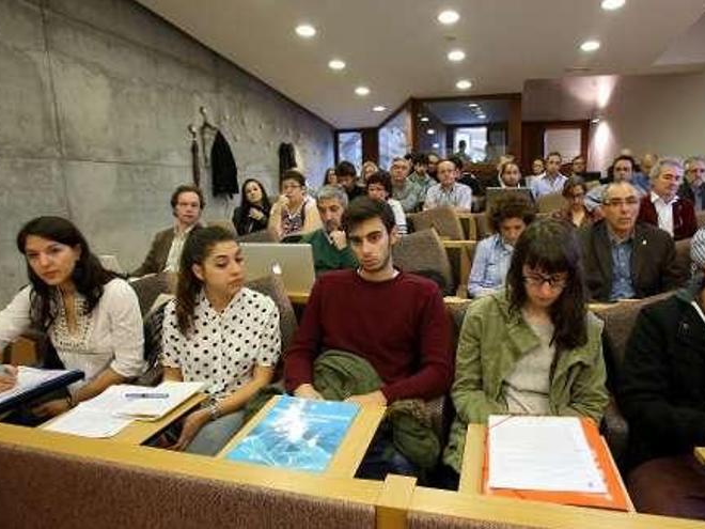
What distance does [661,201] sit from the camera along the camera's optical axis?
3.16m

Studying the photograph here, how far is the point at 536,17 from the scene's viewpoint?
15.0 ft

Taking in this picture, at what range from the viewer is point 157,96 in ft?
17.5

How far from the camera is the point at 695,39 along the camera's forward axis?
6046 mm

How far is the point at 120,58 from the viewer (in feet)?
15.9

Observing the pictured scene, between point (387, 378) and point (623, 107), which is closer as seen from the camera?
point (387, 378)

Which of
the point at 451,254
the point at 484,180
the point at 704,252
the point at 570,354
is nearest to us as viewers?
the point at 570,354

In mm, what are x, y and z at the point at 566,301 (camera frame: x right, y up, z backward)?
(649, -113, -1380)

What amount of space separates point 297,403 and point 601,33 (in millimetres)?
5562

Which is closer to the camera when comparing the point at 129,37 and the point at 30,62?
the point at 30,62

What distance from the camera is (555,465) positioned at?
0.86 m

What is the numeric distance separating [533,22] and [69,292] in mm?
4813

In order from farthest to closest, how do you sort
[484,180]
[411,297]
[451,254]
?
[484,180] > [451,254] > [411,297]

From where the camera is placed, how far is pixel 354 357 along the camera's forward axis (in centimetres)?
165

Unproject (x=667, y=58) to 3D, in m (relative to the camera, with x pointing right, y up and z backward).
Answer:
(4.34, 2.85, -6.18)

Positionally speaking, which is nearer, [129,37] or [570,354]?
[570,354]

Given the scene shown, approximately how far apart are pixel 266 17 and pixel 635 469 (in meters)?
5.04

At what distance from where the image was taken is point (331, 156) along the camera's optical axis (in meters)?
11.2

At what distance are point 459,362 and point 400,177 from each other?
14.2ft

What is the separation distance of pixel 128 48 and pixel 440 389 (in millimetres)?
4913

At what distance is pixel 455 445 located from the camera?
1408 millimetres

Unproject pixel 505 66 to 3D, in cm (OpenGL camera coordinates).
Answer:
(209, 268, -628)

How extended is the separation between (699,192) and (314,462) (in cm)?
475
